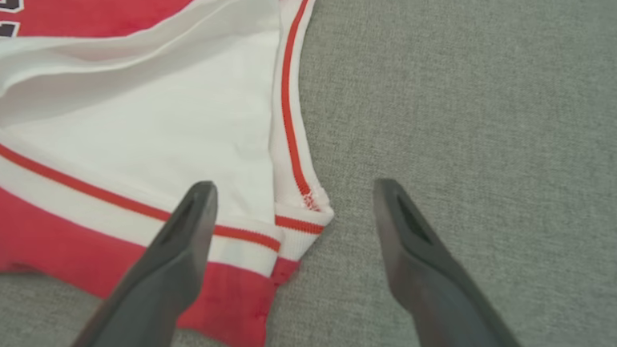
Estimate depth: the spot at (235,246). In inches, please. Reply in plain English.
Answer:
From the lens, the spot at (235,246) is about 5.0 inches away.
what depth is the spot at (320,211) at
In inches, please. Reply in plain English.
Answer:
Measured from the camera, the spot at (320,211) is 5.7 inches away.
Depth-wise, which is further back, the spot at (168,74) or the spot at (143,293)? Reply in plain English.
Answer:
Given the spot at (168,74) and the spot at (143,293), the farther one from the lens is the spot at (168,74).
Tell me the distance between the camera and the spot at (436,3). In inches, please. Reply in plain English.
Answer:
The spot at (436,3) is at a depth of 8.7 inches.
The spot at (504,199) vs the spot at (200,333), which is nearer the lens? Reply in plain English.
Answer:
Looking at the spot at (504,199) and the spot at (200,333), what sits nearer the lens is the spot at (200,333).
How far is it from the spot at (436,3) over to the spot at (168,74) (inches)? Reply in plain English.
Answer:
In the real scene, the spot at (436,3) and the spot at (168,74) are separated by 6.0 inches, point to point.
